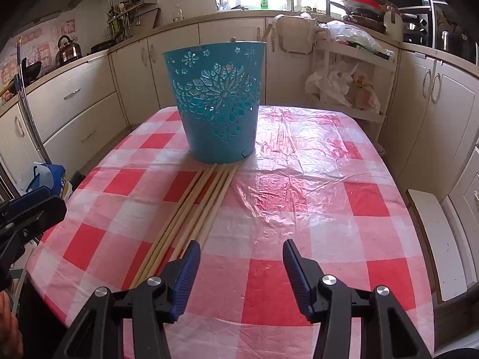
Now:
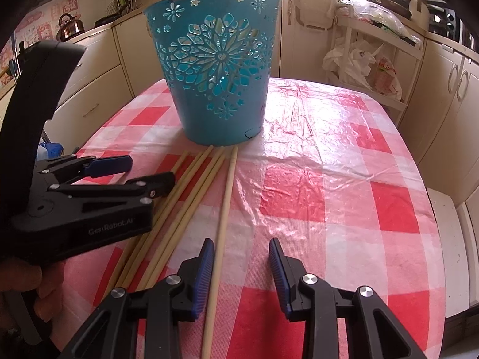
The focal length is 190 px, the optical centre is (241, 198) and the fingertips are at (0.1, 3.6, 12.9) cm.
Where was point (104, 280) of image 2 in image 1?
[134, 266]
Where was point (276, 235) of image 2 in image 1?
[271, 223]
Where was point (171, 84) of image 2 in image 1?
[184, 114]
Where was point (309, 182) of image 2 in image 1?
[293, 185]
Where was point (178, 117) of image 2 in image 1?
[186, 142]
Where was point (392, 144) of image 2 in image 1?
[363, 152]
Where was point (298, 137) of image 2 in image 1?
[283, 154]
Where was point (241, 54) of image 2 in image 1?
[238, 92]
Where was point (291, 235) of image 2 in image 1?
[282, 222]
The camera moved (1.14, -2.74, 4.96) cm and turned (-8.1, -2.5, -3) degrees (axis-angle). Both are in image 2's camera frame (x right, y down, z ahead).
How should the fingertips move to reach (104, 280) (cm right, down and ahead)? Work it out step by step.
Match in image 1: (134, 266)
Lens distortion: too large to triangulate
Estimated depth ~ 11.2 cm
Right of the camera ~ -11.1 cm
Down from the camera ~ 6.6 cm
Offset = (right, down, depth) - fingertips = (-11.1, 6.6, 11.2) - (0.1, 3.6, 12.9) = (-11.2, 3.0, -1.7) cm
Would the fingertips close on that exact spot? no
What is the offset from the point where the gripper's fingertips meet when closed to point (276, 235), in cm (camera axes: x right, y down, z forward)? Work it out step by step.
Match in image 1: (271, 223)
Lens distortion: small
Without the rotation = (271, 223) rotated by (8.1, 2.5, 3) degrees = (279, 198)
Shift in y = 198 - 235 = -37 px
Pixels from centre = 198 - 198 = 0 px
Depth = (focal length * move down - pixels from centre * move ahead) / shift = (190 * (-2.74) - 0 * 4.96) / (-37) = (-520.6 - 0) / (-37) = -520.6 / (-37) = 14.1 cm
Right of the camera = (x - centre x) * depth / focal length = (276 - 241) * 14.1 / 190 = 2.6 cm
Down from the camera = (y - centre y) * depth / focal length = (235 - 198) * 14.1 / 190 = 2.7 cm
Offset = (right, down, depth) - fingertips = (2.6, 2.7, 14.1) - (0.1, 3.6, 12.9) = (2.5, -0.9, 1.2) cm
Would the fingertips close on that exact spot? maybe
